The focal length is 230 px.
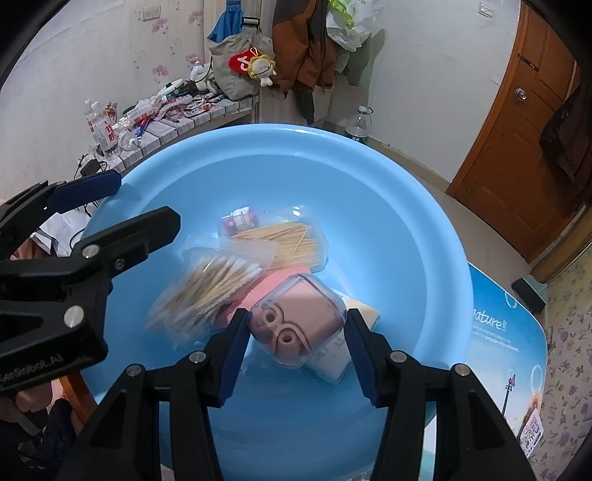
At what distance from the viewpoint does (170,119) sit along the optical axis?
2.217 feet

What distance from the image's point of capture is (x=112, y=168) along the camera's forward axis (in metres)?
0.505

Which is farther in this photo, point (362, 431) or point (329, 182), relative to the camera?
point (329, 182)

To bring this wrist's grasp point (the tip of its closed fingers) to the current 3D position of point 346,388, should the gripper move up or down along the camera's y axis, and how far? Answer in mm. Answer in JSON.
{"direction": "down", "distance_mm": 49}

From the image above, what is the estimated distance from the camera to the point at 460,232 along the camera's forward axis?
1.071m

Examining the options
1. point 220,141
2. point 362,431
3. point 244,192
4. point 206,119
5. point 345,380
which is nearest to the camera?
point 362,431

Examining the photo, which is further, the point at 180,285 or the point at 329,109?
the point at 329,109

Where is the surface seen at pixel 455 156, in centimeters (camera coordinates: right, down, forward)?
(99.9, -61.0, 106.4)

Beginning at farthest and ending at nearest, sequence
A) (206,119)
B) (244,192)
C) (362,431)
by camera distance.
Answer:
(206,119)
(244,192)
(362,431)

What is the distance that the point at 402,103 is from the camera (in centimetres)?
105.8

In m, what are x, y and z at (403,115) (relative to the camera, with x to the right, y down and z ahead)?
(0.673, -0.872, 1.116)

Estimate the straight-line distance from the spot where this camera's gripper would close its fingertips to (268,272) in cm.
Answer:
4.7

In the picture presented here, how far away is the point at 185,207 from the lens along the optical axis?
18.8cm

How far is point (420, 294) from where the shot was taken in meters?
0.132

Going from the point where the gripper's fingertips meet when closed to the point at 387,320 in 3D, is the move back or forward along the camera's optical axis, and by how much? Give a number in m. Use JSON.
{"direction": "forward", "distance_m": 0.022}

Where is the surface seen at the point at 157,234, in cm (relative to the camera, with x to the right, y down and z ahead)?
(-6.2, -0.9, 8.7)

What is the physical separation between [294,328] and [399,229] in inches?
4.60

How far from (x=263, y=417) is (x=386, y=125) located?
1595 millimetres

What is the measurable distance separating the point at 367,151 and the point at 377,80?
138.5cm

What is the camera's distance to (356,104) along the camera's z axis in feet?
4.088

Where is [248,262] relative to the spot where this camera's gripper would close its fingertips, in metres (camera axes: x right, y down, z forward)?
(-0.034, -0.031, 0.023)

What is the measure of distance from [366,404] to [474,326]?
0.196 meters

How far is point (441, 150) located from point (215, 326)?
1.539 meters

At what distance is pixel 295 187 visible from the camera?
0.707 ft

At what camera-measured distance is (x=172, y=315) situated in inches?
4.68

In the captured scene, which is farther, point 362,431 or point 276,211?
point 276,211

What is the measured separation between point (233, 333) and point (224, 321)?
5.5cm
